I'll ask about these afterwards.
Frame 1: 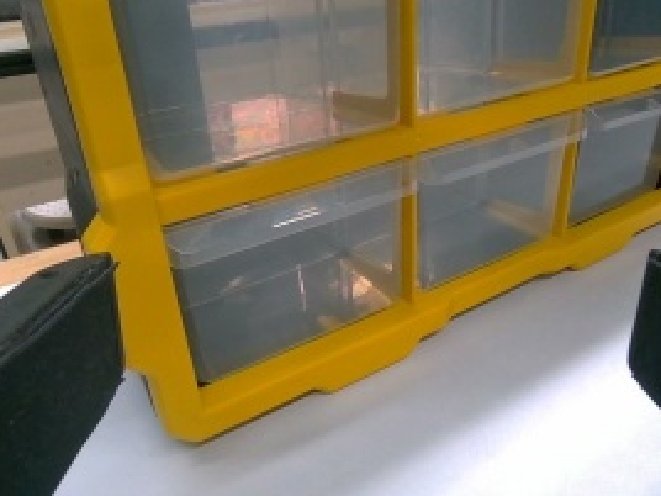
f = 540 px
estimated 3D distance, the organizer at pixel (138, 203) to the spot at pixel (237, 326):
8.2 centimetres.
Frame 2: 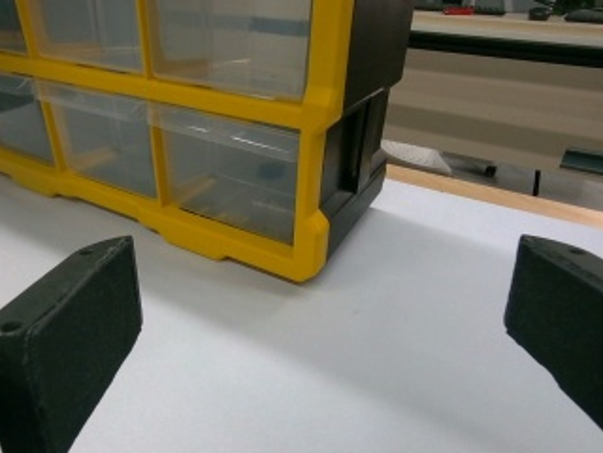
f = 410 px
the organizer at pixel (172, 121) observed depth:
26.4 centimetres.
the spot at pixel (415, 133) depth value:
144.3 centimetres.
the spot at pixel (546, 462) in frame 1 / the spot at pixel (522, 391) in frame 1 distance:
4.2 centimetres.
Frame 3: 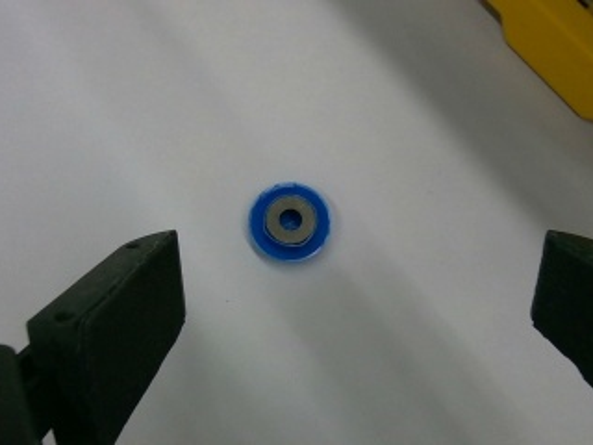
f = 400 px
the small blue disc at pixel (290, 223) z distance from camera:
15.1 centimetres.
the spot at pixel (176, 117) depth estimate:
16.4 centimetres.
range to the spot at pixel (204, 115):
16.4 centimetres.
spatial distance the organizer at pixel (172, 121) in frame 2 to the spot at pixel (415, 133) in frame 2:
130.0 centimetres.
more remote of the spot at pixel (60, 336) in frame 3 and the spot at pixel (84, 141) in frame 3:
The spot at pixel (84, 141) in frame 3.
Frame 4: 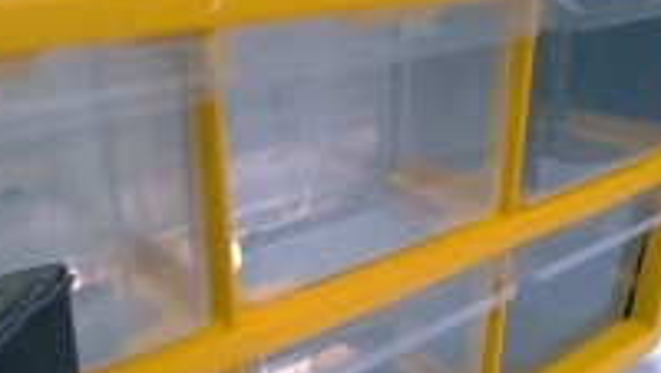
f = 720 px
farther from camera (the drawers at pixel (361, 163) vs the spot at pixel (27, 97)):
The drawers at pixel (361, 163).
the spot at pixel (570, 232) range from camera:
29.5 centimetres.
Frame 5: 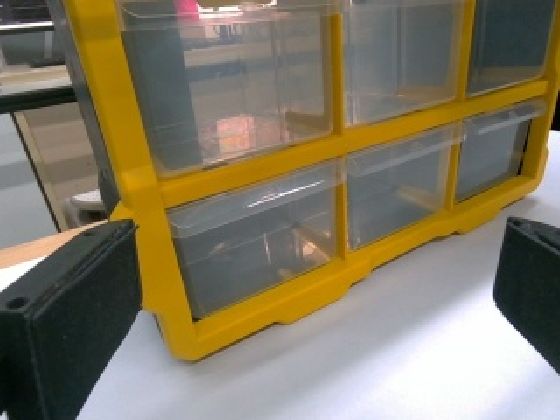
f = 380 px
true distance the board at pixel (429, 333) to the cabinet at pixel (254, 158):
15.9 centimetres.
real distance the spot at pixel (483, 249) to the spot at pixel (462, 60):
15.6 centimetres.
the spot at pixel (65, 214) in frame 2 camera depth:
34.4 centimetres.
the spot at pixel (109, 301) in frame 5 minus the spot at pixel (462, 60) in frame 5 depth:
-20.5 centimetres.
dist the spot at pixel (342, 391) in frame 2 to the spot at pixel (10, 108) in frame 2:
37.6 centimetres.
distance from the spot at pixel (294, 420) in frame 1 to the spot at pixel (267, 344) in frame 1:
3.8 centimetres.
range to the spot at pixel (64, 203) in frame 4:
16.6 centimetres.
